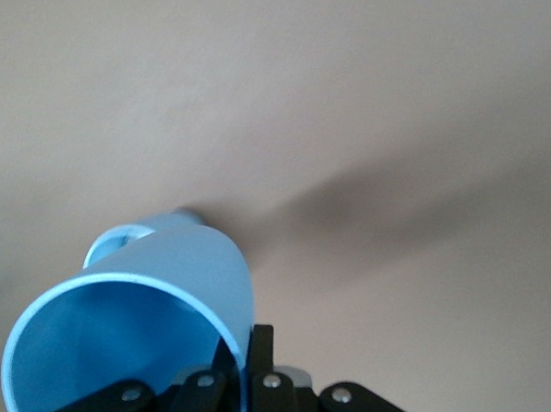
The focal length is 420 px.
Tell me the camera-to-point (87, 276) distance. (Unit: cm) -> 12.1
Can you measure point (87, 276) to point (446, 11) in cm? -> 34.9
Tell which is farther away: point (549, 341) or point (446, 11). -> point (549, 341)
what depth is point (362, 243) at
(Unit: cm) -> 39.7
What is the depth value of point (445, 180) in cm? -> 37.6
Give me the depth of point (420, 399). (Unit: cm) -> 42.9
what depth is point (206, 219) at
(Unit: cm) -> 40.7
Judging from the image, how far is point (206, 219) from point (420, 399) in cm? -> 28.2
